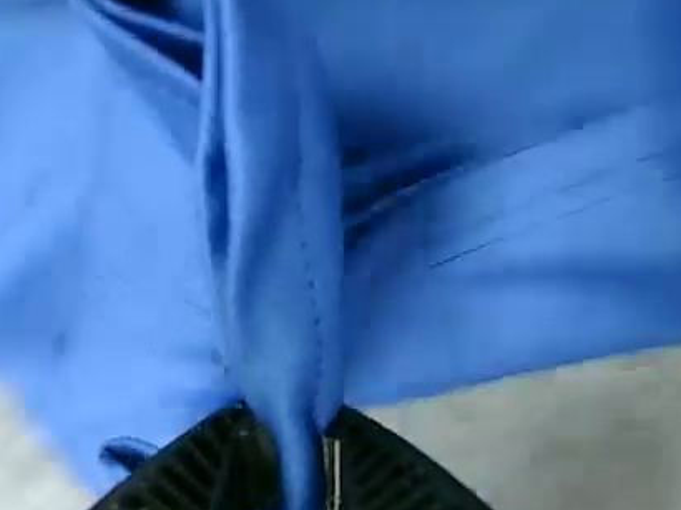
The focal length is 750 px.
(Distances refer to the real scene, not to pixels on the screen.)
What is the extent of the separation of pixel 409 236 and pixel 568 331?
50 millimetres

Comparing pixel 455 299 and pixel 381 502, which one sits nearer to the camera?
pixel 381 502

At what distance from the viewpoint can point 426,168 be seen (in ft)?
0.667

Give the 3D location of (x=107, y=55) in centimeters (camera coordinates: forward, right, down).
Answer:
(18.6, -5.7, -4.8)

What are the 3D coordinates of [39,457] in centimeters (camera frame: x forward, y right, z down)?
(23.6, -9.6, 6.4)

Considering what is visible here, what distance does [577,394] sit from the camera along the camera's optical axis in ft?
0.775

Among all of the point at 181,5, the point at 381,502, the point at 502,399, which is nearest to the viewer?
the point at 381,502

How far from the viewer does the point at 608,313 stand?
20.5cm

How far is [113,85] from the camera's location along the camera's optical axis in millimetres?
193

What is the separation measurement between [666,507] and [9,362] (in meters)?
0.216

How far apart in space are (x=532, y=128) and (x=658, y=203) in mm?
38

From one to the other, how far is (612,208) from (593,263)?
0.049 ft

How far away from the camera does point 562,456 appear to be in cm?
24.4

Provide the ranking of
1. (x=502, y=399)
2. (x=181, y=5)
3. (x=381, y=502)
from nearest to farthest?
(x=381, y=502), (x=181, y=5), (x=502, y=399)

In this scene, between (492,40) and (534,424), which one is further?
(534,424)

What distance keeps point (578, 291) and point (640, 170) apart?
1.37 inches

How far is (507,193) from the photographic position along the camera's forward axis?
202mm

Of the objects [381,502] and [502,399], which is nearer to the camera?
[381,502]

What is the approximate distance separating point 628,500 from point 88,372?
0.179 meters

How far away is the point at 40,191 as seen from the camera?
0.668 feet

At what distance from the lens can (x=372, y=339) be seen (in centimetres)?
21.2

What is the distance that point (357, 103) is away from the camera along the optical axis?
0.198 m

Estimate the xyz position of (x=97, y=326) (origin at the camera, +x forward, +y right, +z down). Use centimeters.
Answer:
(21.5, -7.0, 2.1)
